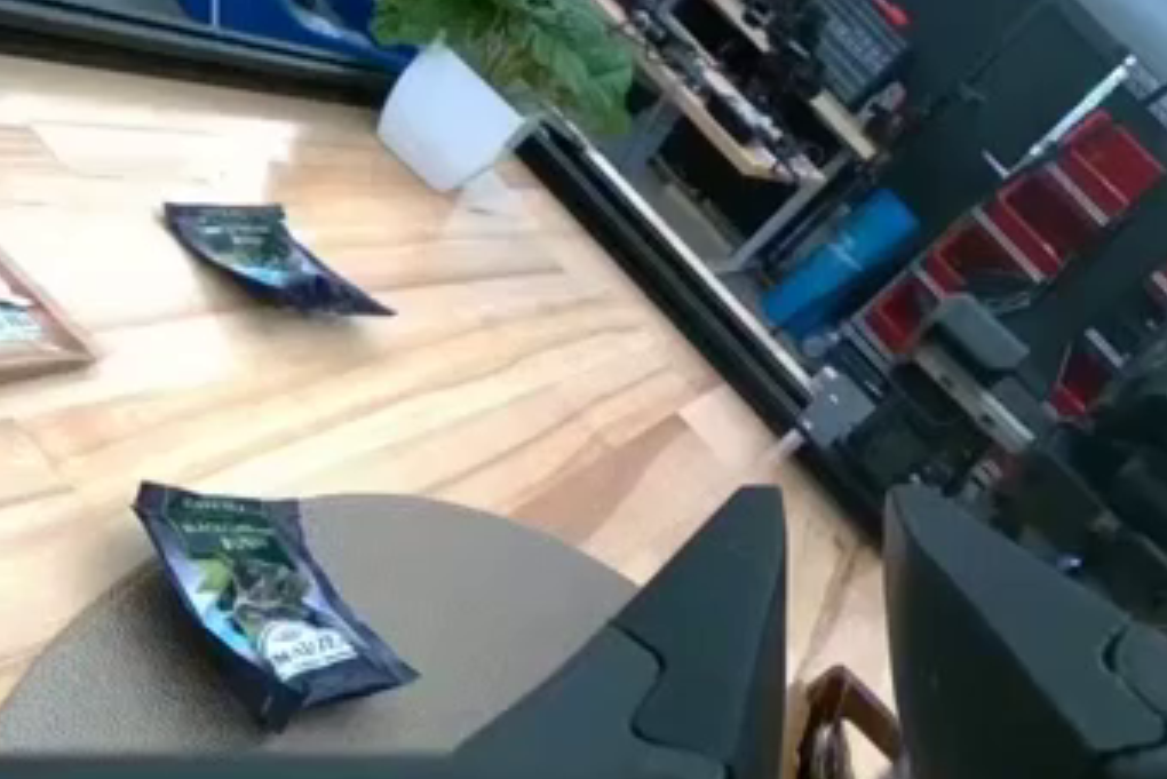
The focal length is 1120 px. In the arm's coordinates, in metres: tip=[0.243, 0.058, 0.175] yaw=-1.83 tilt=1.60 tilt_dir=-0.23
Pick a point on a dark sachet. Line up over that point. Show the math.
Dark sachet: pixel (303, 653)
Spot straight below the gripper: below the picture
Offset right in the picture: about -0.007 m
Offset up in the picture: about 0.155 m
Picture right, in the arm's axes = (cos(yaw), sin(yaw)) = (cos(-1.83), sin(-1.83)) = (-0.256, -0.967)
Picture up, in the arm's axes = (-sin(yaw), cos(yaw)) = (0.967, -0.256)
Move = offset right * picture right + offset up * picture up = -0.007 * (-0.256, -0.967) + 0.155 * (0.967, -0.256) = (0.152, -0.033) m
Goal = tip + move = (0.243, 0.058) + (0.152, -0.033) = (0.395, 0.025) m
Distance to move = sqrt(0.152^2 + (-0.033)^2) = 0.156 m
Lined up before the move (within 0.02 m)? 0.156 >= 0.02, so no
